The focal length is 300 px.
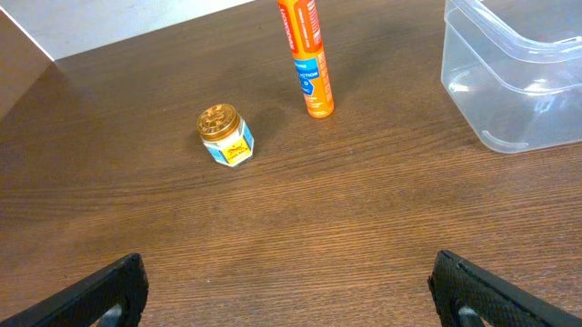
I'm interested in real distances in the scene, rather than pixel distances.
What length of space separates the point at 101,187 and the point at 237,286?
0.215 metres

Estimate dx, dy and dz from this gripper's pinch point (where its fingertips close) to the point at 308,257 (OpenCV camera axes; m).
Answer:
(0.013, 0.035, 0.123)

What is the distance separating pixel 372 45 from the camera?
362mm

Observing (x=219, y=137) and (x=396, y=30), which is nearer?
(x=219, y=137)

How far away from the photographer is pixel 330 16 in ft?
1.415

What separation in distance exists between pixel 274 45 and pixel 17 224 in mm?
379

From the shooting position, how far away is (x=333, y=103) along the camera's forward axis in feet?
0.996

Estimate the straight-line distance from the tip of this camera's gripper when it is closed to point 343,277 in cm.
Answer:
12.2

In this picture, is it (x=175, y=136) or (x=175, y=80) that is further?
(x=175, y=80)

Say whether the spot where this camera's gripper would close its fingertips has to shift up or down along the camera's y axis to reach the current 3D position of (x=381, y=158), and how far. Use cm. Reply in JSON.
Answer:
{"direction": "up", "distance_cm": 3.9}

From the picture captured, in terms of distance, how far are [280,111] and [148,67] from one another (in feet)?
0.955

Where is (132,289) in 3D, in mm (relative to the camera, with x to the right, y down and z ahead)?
(-48, 37, 87)

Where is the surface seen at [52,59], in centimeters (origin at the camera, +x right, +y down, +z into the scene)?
(-51.8, -22.6, 63.0)

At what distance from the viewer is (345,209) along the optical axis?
0.235 m

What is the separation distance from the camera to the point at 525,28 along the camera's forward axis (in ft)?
1.012

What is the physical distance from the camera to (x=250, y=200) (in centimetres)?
26.4

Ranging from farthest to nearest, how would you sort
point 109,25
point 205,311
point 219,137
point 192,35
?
point 109,25 → point 192,35 → point 219,137 → point 205,311

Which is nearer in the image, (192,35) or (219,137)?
(219,137)

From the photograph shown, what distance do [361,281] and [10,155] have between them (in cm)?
51.7

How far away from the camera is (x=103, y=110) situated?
1.429ft

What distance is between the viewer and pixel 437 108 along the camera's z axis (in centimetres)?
27.4

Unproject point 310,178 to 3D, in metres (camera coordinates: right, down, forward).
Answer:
(0.016, 0.012, 0.262)

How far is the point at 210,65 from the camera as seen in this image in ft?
1.420

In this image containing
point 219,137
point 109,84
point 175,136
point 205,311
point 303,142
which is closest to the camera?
point 205,311

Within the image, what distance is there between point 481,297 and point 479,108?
188 mm

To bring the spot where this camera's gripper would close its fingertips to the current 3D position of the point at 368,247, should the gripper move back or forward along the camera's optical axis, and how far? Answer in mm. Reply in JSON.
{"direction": "forward", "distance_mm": 116}

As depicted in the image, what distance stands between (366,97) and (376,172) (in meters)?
0.096
